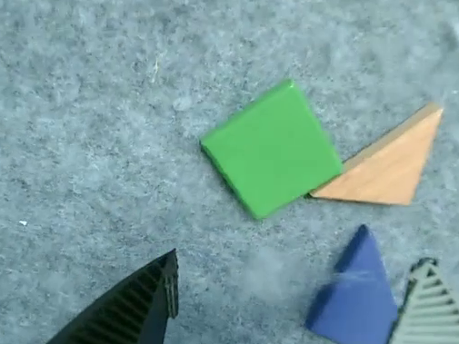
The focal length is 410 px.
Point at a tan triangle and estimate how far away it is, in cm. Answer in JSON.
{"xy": [384, 165], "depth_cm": 13.5}
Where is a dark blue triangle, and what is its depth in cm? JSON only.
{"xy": [354, 297], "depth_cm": 15.8}
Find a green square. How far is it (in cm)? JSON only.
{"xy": [273, 149], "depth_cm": 13.2}
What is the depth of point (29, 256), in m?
0.160
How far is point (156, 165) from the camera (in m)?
0.144
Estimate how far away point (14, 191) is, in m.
0.149
